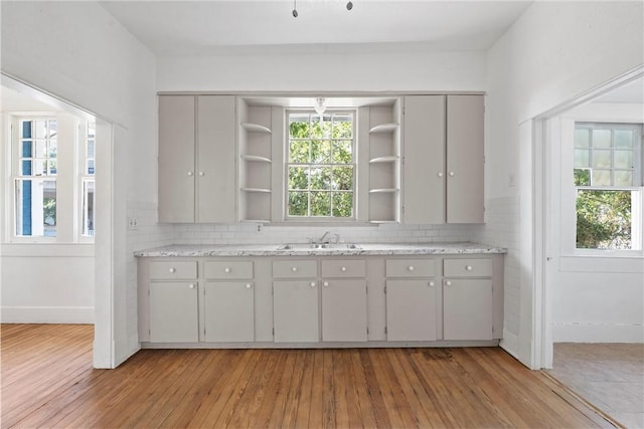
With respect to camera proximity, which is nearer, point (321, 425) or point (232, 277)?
point (321, 425)

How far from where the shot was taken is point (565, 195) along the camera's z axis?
373cm

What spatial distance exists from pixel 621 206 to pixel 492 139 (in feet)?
5.52

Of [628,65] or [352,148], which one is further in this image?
[352,148]

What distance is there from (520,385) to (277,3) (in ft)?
11.4

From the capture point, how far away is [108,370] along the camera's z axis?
2.99 metres

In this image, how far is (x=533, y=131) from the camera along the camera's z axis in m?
2.98

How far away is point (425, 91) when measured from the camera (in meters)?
3.72

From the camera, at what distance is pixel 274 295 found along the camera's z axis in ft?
11.2

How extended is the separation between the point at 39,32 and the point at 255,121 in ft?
6.91

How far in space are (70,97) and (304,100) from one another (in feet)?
6.93

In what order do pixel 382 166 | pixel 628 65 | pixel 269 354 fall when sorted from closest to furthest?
pixel 628 65, pixel 269 354, pixel 382 166

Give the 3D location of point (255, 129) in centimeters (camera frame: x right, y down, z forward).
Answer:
(-74, -94, 399)

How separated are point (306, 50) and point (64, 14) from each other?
2.01 m

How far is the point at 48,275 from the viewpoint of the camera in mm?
4277

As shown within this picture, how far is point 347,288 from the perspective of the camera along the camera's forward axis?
11.2 feet

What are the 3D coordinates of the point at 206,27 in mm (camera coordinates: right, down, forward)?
(-1027, -1668, 3225)

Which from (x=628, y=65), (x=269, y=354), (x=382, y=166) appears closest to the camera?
(x=628, y=65)

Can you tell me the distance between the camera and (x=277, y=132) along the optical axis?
4.14 m

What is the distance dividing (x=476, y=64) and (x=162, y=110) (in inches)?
129

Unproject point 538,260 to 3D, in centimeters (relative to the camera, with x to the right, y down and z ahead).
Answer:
(178, 38, 297)

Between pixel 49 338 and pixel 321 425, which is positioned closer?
pixel 321 425

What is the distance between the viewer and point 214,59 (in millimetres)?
3762
